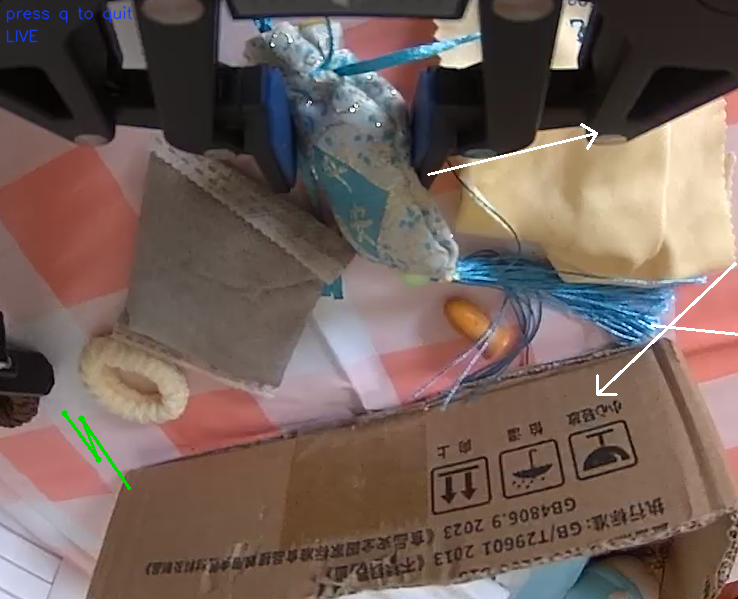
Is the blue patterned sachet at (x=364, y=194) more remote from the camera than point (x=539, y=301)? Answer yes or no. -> no
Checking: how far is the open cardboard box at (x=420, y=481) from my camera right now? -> 7.8 in
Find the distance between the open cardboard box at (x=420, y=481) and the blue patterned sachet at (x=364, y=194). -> 4.3 in
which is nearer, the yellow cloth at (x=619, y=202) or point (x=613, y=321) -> the yellow cloth at (x=619, y=202)
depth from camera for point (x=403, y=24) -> 5.7 in
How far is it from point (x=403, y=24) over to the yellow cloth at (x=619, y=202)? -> 2.9 in
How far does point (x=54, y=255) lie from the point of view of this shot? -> 7.8 in
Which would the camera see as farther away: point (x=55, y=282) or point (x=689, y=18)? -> point (x=55, y=282)
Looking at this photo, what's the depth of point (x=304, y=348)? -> 8.6 in
